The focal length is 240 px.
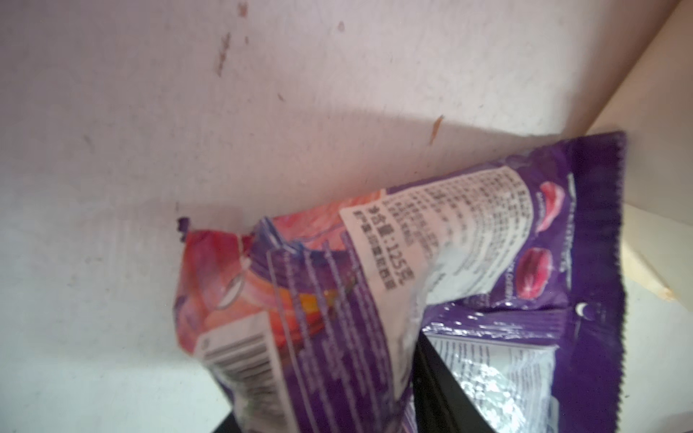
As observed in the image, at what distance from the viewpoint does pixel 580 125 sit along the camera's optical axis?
0.096 m

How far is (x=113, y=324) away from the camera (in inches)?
3.05

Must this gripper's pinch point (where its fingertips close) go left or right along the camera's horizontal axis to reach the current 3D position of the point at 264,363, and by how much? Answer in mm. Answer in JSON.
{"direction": "left", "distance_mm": 17}

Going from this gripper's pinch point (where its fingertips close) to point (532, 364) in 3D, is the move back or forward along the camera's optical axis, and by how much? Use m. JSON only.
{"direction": "forward", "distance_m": 0.018}

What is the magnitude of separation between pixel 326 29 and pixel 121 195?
0.234 ft

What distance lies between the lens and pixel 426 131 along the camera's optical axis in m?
0.082

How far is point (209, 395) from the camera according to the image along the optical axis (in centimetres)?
9.6

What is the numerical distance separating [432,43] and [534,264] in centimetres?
8.4

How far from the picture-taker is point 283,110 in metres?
0.071

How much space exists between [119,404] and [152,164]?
8.4cm

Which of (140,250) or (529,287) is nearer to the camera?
(140,250)

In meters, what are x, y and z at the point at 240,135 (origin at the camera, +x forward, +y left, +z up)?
(0.070, 0.031, 0.021)

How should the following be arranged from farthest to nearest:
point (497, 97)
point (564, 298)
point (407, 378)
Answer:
point (564, 298)
point (497, 97)
point (407, 378)

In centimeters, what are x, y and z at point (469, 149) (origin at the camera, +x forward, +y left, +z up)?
(8.8, -4.4, 2.1)

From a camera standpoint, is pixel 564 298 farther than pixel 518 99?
Yes

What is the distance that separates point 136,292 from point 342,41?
0.311ft

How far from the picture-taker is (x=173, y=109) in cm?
6.4

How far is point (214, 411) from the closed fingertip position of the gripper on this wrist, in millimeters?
60

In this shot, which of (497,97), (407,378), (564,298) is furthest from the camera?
(564,298)

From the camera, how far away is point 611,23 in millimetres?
85

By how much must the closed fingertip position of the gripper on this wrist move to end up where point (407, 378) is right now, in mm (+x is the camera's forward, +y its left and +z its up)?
(-31, -16, 10)

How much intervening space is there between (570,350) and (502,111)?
0.362 ft

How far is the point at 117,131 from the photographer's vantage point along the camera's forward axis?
6.2 cm

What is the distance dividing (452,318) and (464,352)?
0.68 inches

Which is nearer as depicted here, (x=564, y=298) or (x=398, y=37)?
(x=398, y=37)

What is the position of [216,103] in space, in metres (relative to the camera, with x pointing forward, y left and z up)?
(0.066, 0.036, 0.028)

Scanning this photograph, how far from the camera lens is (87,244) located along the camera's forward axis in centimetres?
6.8
